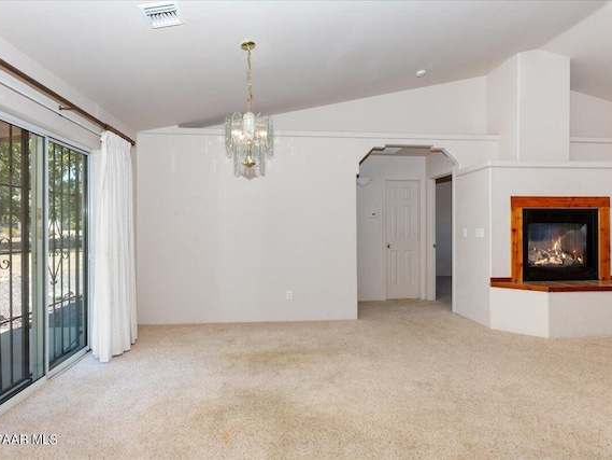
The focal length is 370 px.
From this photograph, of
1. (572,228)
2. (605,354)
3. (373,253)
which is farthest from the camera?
(373,253)

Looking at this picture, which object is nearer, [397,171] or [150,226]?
[150,226]

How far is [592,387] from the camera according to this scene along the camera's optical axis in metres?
2.97

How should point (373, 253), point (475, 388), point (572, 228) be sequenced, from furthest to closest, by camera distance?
point (373, 253)
point (572, 228)
point (475, 388)

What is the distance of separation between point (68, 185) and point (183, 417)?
94.7 inches

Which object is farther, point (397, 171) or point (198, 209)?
point (397, 171)

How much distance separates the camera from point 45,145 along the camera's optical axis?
2.97m

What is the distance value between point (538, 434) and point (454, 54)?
3801 millimetres

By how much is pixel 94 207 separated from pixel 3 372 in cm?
169

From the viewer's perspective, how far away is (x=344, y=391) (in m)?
2.84

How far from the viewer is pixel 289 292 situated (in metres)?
5.00

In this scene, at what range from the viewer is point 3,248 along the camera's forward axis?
2.55 metres

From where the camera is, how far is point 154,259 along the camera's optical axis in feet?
15.7

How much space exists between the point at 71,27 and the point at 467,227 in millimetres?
4806

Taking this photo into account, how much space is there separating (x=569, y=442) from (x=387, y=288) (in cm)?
418

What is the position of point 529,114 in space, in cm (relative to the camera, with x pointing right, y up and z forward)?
(285, 147, 478)

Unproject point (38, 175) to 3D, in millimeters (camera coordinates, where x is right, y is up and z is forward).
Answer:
(-2181, 446, 2916)

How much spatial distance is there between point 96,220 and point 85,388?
1.52 meters

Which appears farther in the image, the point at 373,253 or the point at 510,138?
the point at 373,253

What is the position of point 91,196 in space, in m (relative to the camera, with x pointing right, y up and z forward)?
(-2.23, 0.35, 3.74)

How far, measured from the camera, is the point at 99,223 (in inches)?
136

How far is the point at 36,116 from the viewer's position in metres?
2.66

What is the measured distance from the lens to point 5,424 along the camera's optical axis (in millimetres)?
2322
